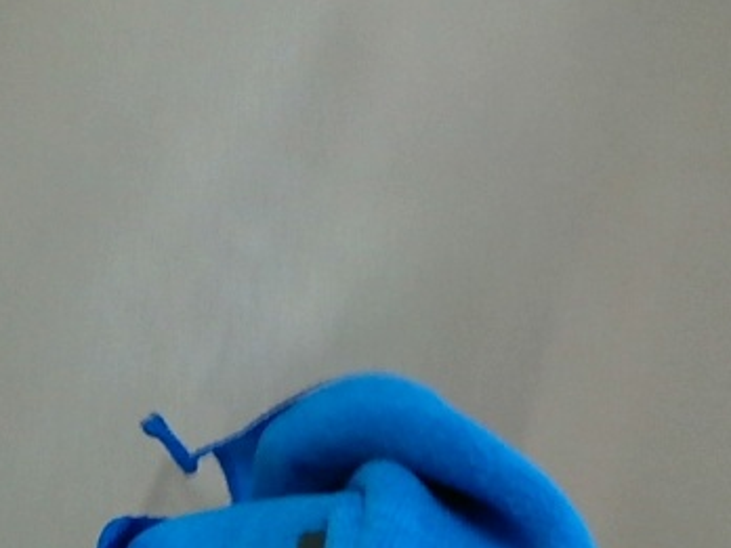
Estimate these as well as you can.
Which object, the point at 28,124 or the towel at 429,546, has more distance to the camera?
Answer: point at 28,124
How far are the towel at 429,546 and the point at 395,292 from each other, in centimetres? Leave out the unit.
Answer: 27.9
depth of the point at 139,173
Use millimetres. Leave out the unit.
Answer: 402
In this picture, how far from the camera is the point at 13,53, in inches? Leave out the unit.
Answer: 16.2
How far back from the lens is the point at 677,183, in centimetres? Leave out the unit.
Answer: 46.7
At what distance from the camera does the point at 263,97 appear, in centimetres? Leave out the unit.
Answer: 43.2
